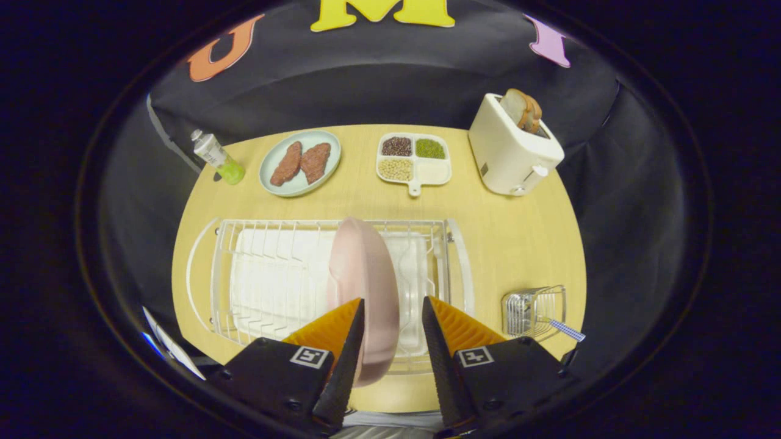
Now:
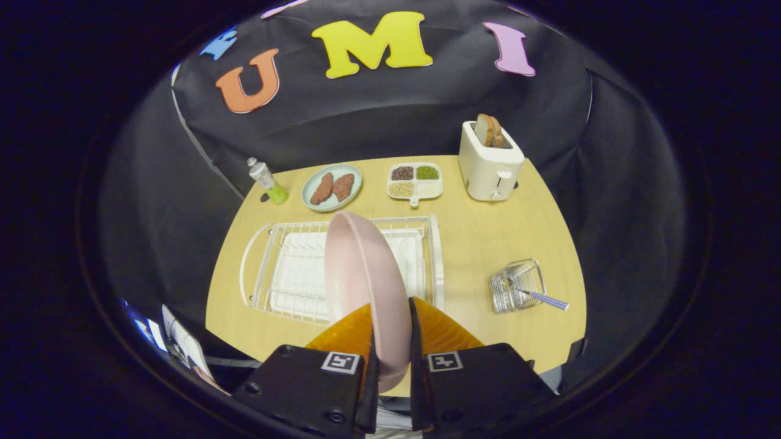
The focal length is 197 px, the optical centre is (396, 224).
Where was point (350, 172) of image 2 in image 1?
[325, 140]
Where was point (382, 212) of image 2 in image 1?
[369, 201]
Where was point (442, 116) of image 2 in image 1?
[453, 83]
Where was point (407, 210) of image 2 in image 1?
[404, 199]
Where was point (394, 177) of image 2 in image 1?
[385, 150]
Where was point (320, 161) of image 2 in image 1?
[288, 127]
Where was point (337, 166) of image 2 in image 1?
[309, 133]
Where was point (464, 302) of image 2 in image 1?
hidden
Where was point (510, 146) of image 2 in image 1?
[546, 136]
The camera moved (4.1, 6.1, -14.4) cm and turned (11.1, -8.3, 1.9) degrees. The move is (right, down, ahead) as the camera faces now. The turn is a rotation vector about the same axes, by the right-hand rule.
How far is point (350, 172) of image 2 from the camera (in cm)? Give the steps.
Same point in image 1: (325, 140)
Lens distortion: too large to triangulate
Depth ≈ 64.3 cm
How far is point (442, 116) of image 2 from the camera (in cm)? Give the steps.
Same point in image 1: (453, 83)
Lens distortion: too large to triangulate
Depth ≈ 57.6 cm
